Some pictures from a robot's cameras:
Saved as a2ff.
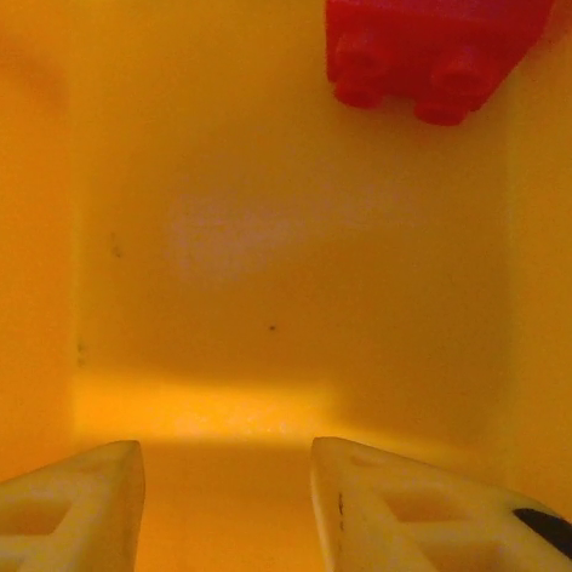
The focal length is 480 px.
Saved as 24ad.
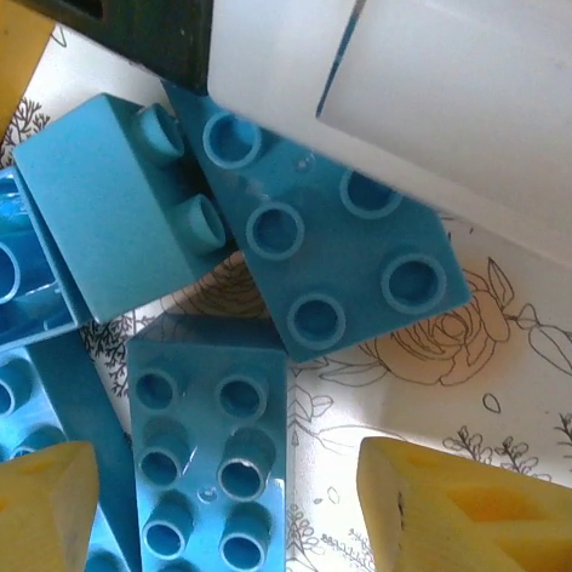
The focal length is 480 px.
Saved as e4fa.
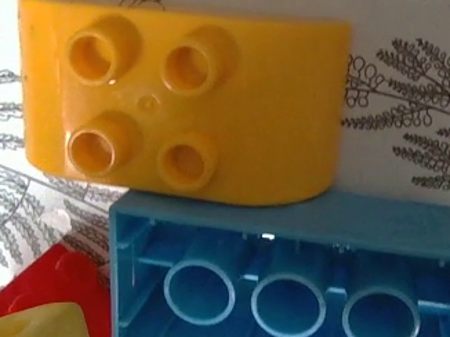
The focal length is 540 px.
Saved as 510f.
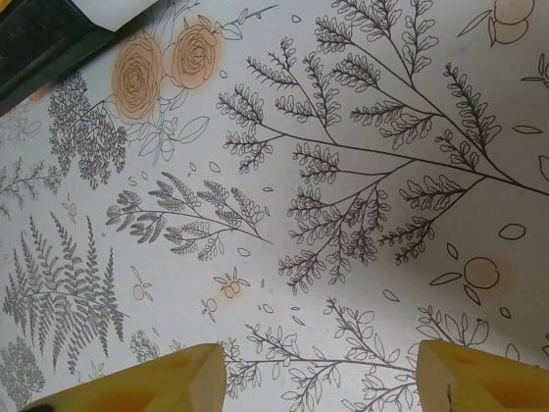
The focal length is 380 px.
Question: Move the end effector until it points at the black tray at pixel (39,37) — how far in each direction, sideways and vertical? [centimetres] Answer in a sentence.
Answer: Slide 11.4 centimeters to the left and 7.1 centimeters up.

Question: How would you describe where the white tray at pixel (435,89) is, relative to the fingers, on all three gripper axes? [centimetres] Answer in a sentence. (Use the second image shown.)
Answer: Go 2.1 centimeters to the right, 6.9 centimeters up and 1.6 centimeters back.

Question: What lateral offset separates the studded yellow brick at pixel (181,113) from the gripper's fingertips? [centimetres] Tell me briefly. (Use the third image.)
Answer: Around 1.9 centimeters to the left.

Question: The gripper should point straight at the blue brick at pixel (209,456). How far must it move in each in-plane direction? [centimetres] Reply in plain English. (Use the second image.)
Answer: 0.4 centimeters to the left and 0.2 centimeters up to line up with the blue brick at pixel (209,456).

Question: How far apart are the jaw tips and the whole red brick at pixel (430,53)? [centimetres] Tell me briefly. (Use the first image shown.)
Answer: My estimate: 8.6 centimeters.

